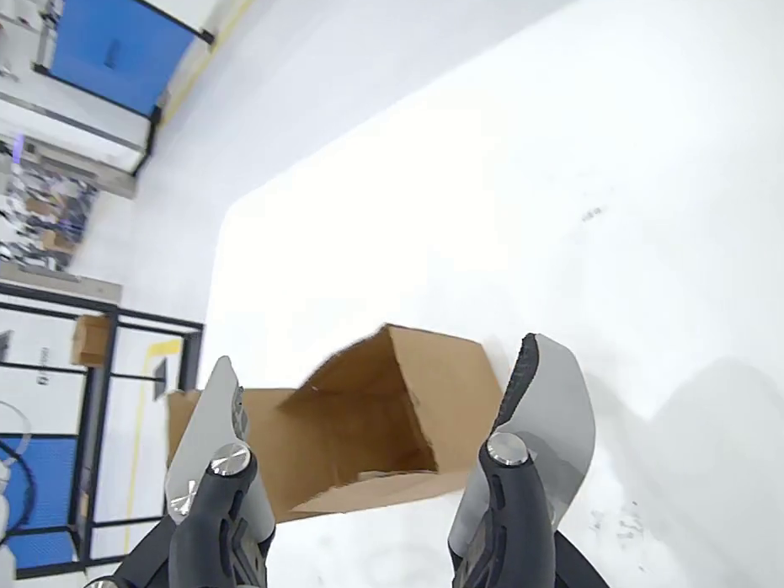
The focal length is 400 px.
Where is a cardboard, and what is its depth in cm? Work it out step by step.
Pixel: (91, 329)
Edge pixels: (86, 365), (93, 315)
Size in pixels = sqrt((93 - 86)^2 + (365 - 315)^2) = 50 px
Real size ≈ 15.6 cm
Depth = focal length * real size / size in pixels = 400 * 15.6 / 50 = 124.8 cm
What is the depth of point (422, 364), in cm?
20.0
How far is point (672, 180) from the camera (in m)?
0.19
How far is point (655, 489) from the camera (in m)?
0.18
